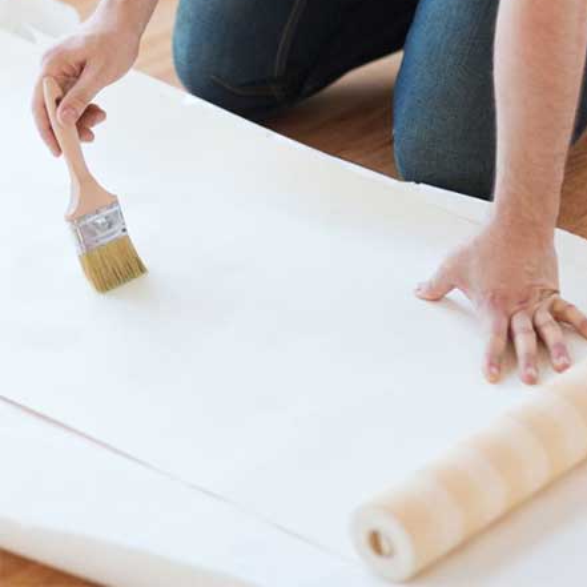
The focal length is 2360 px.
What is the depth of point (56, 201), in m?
2.337
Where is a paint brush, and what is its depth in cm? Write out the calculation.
Position in the image: (93, 212)
Edges: (45, 79), (120, 284)
Size in the image = sqrt((120 - 45)^2 + (284 - 79)^2) = 218 px
Physical size: about 20.2 cm
Distance from the camera = focal length * physical size / size in the image = 2360 * 20.2 / 218 = 218.7 cm
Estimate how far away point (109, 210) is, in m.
2.187
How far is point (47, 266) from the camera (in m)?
2.233
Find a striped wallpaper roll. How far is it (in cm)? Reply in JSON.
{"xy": [559, 425], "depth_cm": 195.4}
